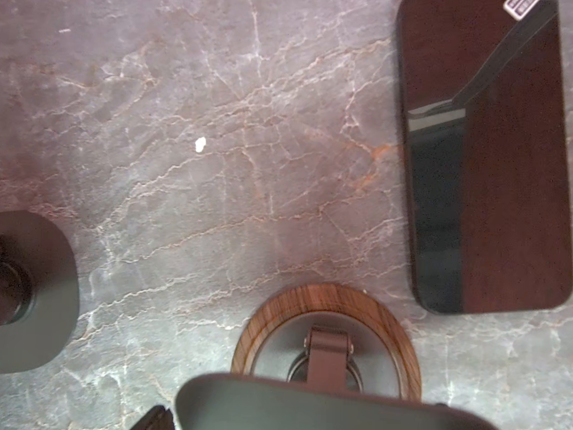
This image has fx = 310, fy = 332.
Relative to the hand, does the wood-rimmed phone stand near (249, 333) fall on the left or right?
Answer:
left
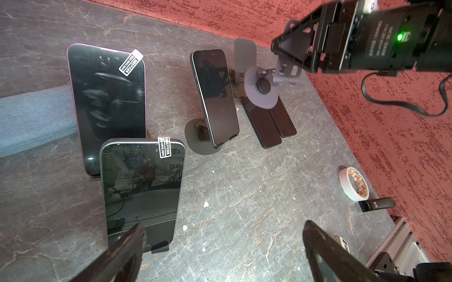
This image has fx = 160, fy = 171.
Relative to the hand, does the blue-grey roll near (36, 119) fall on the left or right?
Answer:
left
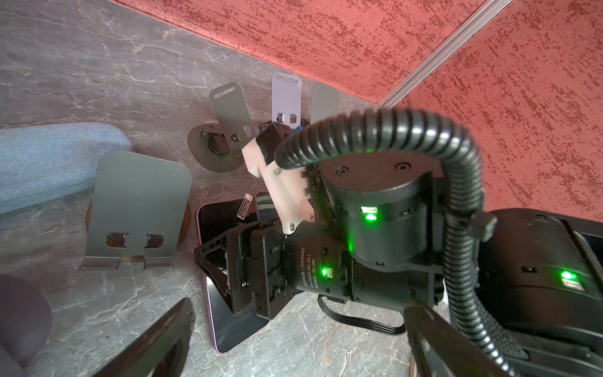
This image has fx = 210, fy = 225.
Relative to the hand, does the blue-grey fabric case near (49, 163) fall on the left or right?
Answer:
left
